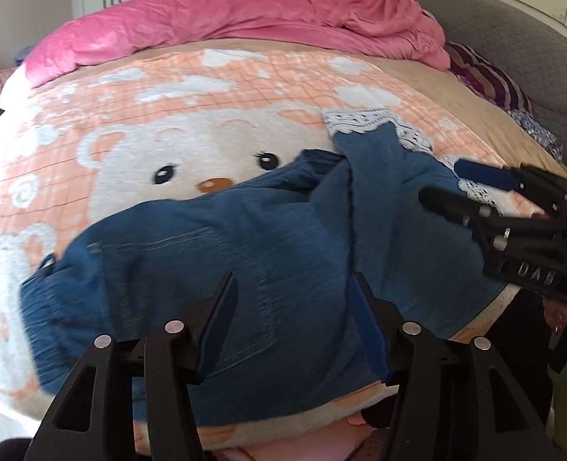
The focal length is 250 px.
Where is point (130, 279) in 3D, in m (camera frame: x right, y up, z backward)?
(-0.098, -0.032, -0.140)

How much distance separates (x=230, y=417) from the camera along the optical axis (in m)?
0.12

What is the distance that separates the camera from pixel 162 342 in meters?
0.07

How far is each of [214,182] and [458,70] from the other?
1.26 meters

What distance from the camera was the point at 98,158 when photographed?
0.25 m

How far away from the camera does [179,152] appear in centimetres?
27.3

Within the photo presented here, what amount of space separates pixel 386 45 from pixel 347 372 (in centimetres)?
96.0

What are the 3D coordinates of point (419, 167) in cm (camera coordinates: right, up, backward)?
(17.1, 7.8, -28.0)

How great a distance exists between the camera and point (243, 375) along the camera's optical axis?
0.458 ft

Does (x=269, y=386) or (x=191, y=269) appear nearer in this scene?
(x=269, y=386)

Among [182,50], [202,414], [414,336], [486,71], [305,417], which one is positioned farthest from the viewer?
[486,71]

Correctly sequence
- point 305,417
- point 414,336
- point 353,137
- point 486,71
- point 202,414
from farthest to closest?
1. point 486,71
2. point 353,137
3. point 305,417
4. point 202,414
5. point 414,336

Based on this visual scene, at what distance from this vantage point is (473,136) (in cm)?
40.0

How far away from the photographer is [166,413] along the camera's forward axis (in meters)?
0.04

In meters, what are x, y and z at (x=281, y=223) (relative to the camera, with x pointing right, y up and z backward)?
(-0.002, 0.006, -0.194)

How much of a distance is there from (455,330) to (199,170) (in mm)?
301

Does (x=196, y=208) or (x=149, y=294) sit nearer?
(x=149, y=294)

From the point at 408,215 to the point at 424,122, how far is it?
0.28 metres

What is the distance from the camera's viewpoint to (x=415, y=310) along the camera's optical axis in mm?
181

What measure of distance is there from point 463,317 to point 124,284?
27.3 centimetres

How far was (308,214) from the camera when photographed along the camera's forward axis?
0.20 m

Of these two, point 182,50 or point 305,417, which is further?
point 182,50

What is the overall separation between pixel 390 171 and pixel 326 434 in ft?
1.78
